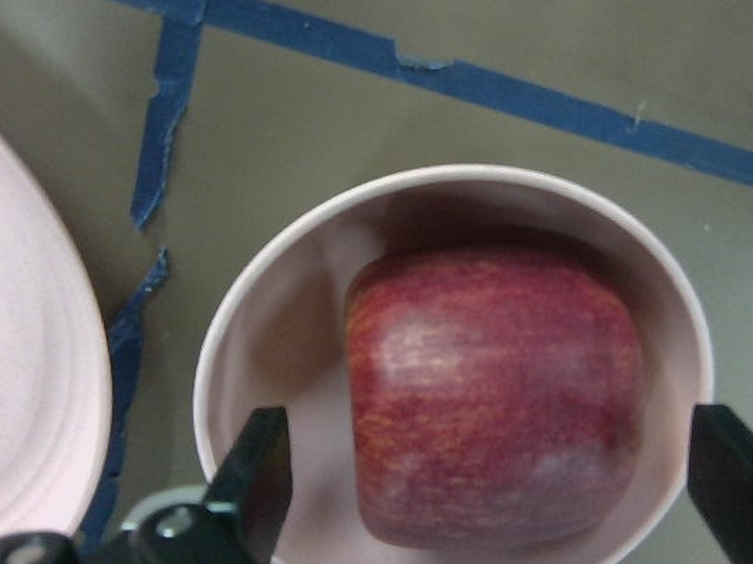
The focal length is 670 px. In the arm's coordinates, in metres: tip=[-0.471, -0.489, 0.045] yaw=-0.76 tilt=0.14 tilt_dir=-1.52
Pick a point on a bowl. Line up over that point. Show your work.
Bowl: pixel (272, 351)
Spot straight below the gripper: (486, 428)
Gap right in the image ≈ -0.052 m
Gap up in the image ≈ 0.014 m
Image right, in the arm's axes = (cos(yaw), sin(yaw)) = (cos(-0.76), sin(-0.76)) = (0.725, -0.689)
Image up, in the arm's axes = (-sin(yaw), cos(yaw)) = (0.689, 0.725)
Move = gap right × image right + gap up × image up = -0.052 × (0.725, -0.689) + 0.014 × (0.689, 0.725) = (-0.028, 0.046) m
New position = tip + move = (-0.471, -0.489) + (-0.028, 0.046) = (-0.499, -0.443) m
Length of the move = √((-0.028)² + 0.046²) = 0.054 m
Already lined up (within 0.02 m)? 0.054 ≥ 0.02, so no
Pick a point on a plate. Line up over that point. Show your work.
Plate: pixel (40, 354)
Spot straight below the gripper: (486, 428)
Gap right in the image ≈ -0.122 m
Gap up in the image ≈ 0.007 m
Image right, in the arm's axes = (cos(yaw), sin(yaw)) = (cos(-0.76), sin(-0.76)) = (0.725, -0.689)
Image up, in the arm's axes = (-sin(yaw), cos(yaw)) = (0.689, 0.725)
Move = gap right × image right + gap up × image up = -0.122 × (0.725, -0.689) + 0.007 × (0.689, 0.725) = (-0.084, 0.089) m
New position = tip + move = (-0.471, -0.489) + (-0.084, 0.089) = (-0.555, -0.400) m
Length of the move = √((-0.084)² + 0.089²) = 0.122 m
Already lined up (within 0.02 m)? 0.122 ≥ 0.02, so no
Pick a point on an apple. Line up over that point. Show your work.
Apple: pixel (495, 355)
Spot straight below the gripper: (486, 428)
Gap right in the image ≈ 0.000 m
Gap up in the image ≈ 0.028 m
Image right, in the arm's axes = (cos(yaw), sin(yaw)) = (cos(-0.76), sin(-0.76)) = (0.725, -0.689)
Image up, in the arm's axes = (-sin(yaw), cos(yaw)) = (0.689, 0.725)
Move = gap right × image right + gap up × image up = 0.000 × (0.725, -0.689) + 0.028 × (0.689, 0.725) = (0.019, 0.020) m
New position = tip + move = (-0.471, -0.489) + (0.019, 0.020) = (-0.452, -0.469) m
Length of the move = √(0.019² + 0.020²) = 0.028 m
Already lined up (within 0.02 m)? 0.028 ≥ 0.02, so no
